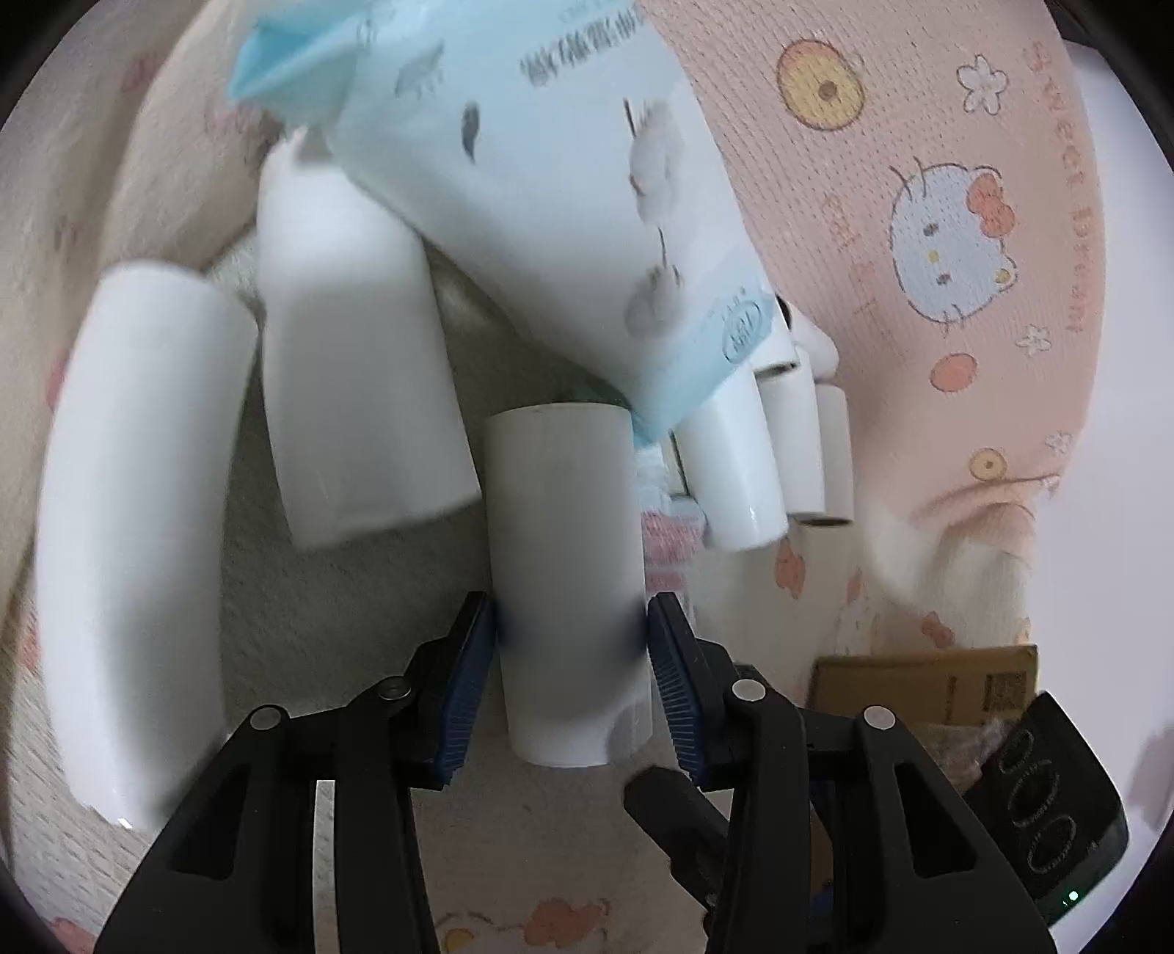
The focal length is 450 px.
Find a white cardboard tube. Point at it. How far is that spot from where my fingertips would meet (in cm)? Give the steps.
Where the fingertips would meet: pixel (578, 605), depth ≈ 13.1 cm
White cardboard tube: pixel (562, 573), depth ≈ 10.9 cm
Ahead = object depth − fingertip depth = 10.9 − 13.1 = -2.2 cm
Right of the fingertips ≈ -0.4 cm
Down from the fingertips ≈ -1.4 cm
Total distance = √(ahead² + right² + down²) = √((-2.2)² + (-0.4)² + (-1.4)²) = 2.6 cm
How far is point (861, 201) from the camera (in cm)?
23.4
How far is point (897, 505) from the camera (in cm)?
52.4
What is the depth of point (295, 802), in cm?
5.1
